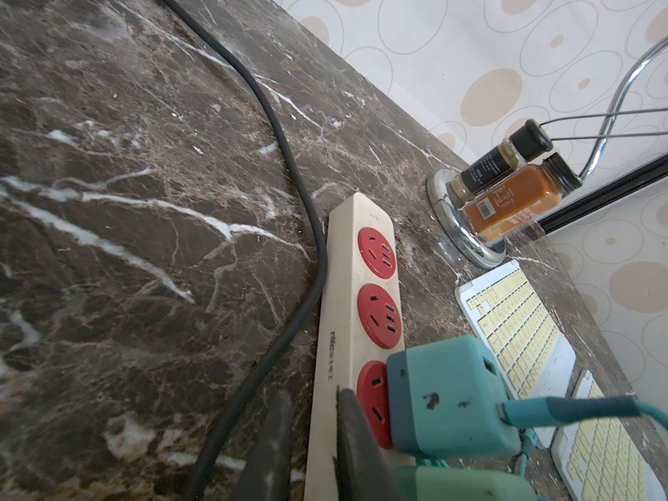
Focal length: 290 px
If the true camera distance of the free red socket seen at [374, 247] were mistakenly recorded as the distance of the teal adapter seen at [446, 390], would the recorded value for the teal adapter be too high or too low?
1) too high 2) too low
Answer: 1
If a ripple spread out evenly in all directions from the camera, which object would it pass second, the free red socket or the teal adapter?
1) the free red socket 2) the teal adapter
Answer: 1
The teal adapter sits toward which compass direction, east or west, if this photo was taken with the camera level and looking south?
1) west 2) east
Answer: 1
Suppose a sheet of paper hides the photo's left half. Would most of the teal adapter be hidden?
1) yes 2) no
Answer: 2
